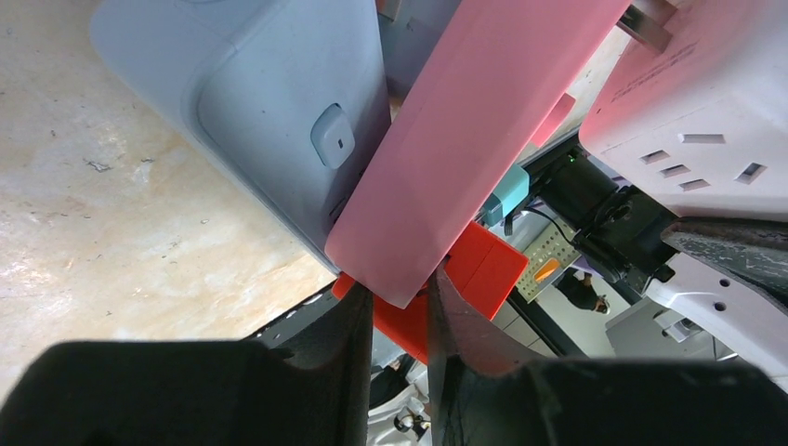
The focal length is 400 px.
[request] Scanning the photo from top to bottom, do you reach the pink power strip seen at x=483, y=130 before the red cube socket seen at x=476, y=277?
Options: yes | no
[reply] yes
[request] Which way, left or right in the camera view, would the red cube socket seen at x=476, y=277 need to slide to close the horizontal gap with the white cube plug adapter seen at x=688, y=121?
Options: left | right
[reply] right
[request] With y measured upward from the image's bottom edge, which of the pink power strip seen at x=483, y=130 or the red cube socket seen at x=476, y=277 comes first when sorting by y descending?
Options: the pink power strip | the red cube socket
[reply] the pink power strip
[request] Viewing this image upside down (turned, not mirrored), which side of the white cube plug adapter seen at x=688, y=121 is the grey power strip seen at x=269, y=111 on, right or left?
Options: left | right
[reply] right
[request] To slide the red cube socket seen at x=476, y=277 away from the grey power strip seen at x=269, y=111, which way do I push it, left or right, from the camera's view?
Options: left | right
[reply] right
